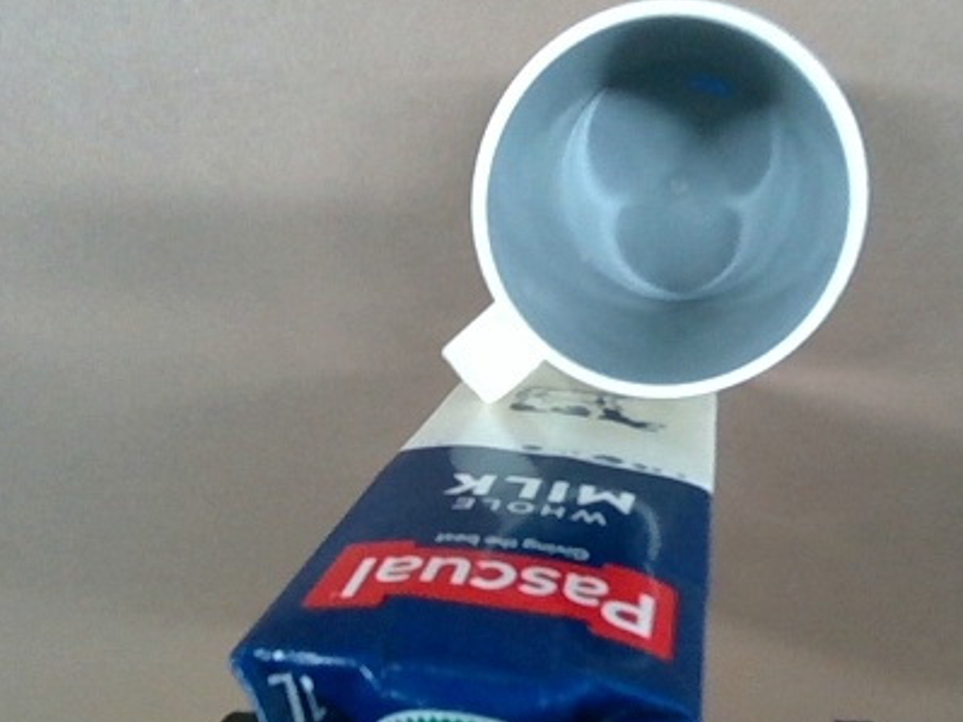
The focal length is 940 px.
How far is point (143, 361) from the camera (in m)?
0.317
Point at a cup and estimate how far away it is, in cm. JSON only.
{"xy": [667, 189], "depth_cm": 27.7}
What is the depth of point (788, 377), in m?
0.295
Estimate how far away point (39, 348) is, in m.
0.320
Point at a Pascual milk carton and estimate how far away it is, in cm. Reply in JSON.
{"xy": [498, 677], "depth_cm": 12.2}
